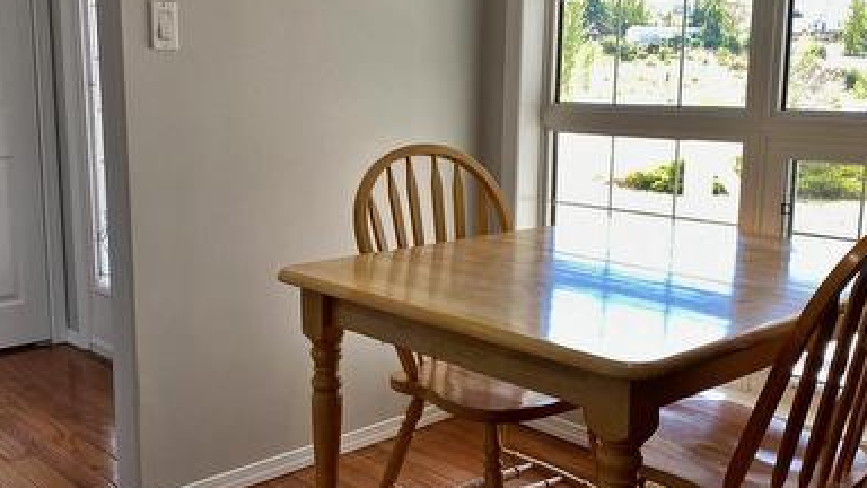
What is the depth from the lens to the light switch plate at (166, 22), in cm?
221.1
